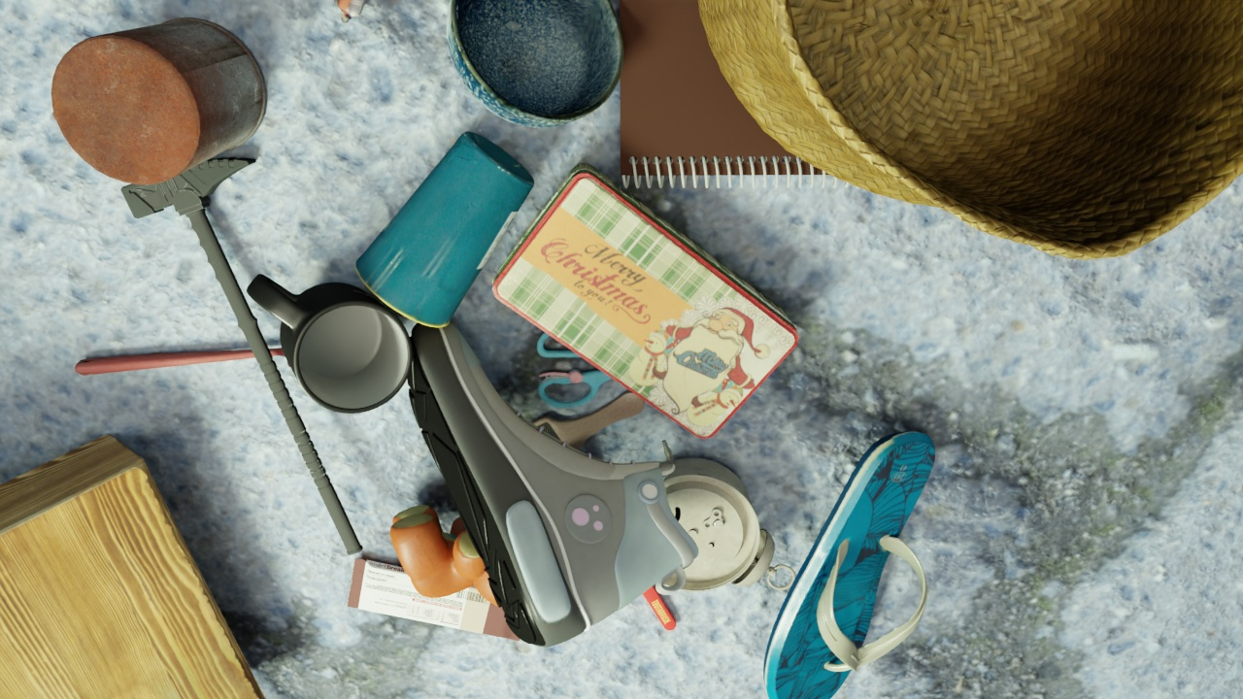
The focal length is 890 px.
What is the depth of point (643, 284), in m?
0.62
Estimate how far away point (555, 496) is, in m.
0.61
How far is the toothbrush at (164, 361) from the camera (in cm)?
69.6
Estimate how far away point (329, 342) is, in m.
0.59
